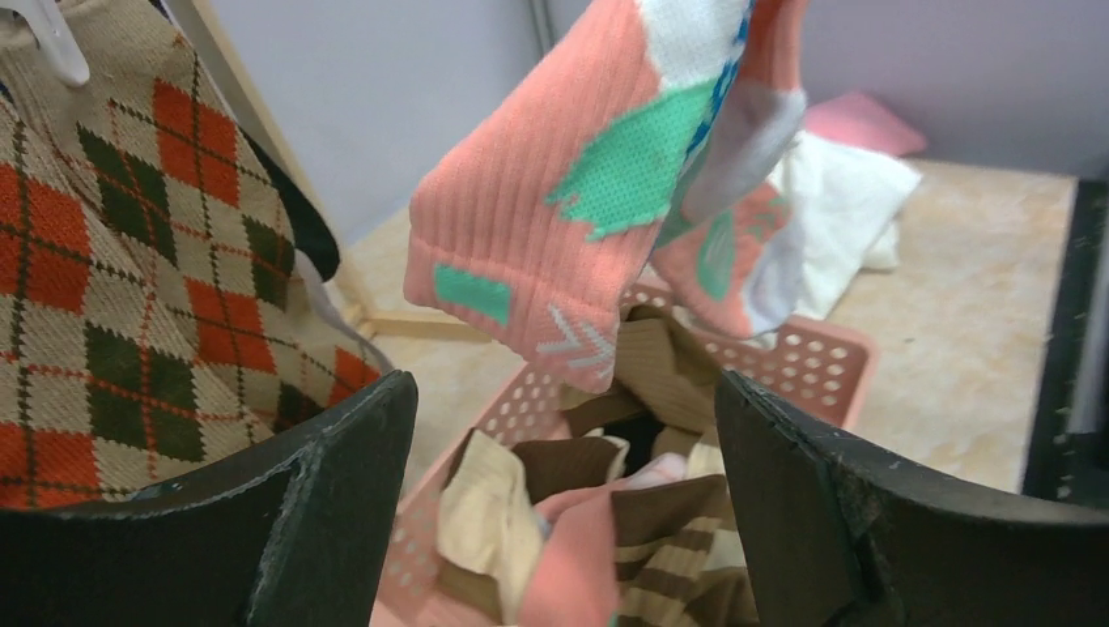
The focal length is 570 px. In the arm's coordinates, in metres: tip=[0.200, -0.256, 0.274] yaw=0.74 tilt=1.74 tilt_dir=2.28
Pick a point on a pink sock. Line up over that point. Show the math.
Pink sock: at (729, 255)
Going straight down, the gripper lands at: (563, 386)
Error right in the picture ≈ 0.070 m
Error up in the picture ≈ 0.132 m
Picture right, in the arm's axes = (cos(yaw), sin(yaw)) = (cos(0.74), sin(0.74)) = (0.738, 0.674)
Picture up, in the arm's axes = (-sin(yaw), cos(yaw)) = (-0.674, 0.738)
Move = error right × picture right + error up × picture up = 0.070 × (0.738, 0.674) + 0.132 × (-0.674, 0.738) = (-0.037, 0.145) m
Goal = tip + move = (0.200, -0.256) + (-0.037, 0.145) = (0.163, -0.111) m
Length of the move = √((-0.037)² + 0.145²) = 0.150 m
Already lined up (within 0.02 m)? 0.150 ≥ 0.02, so no
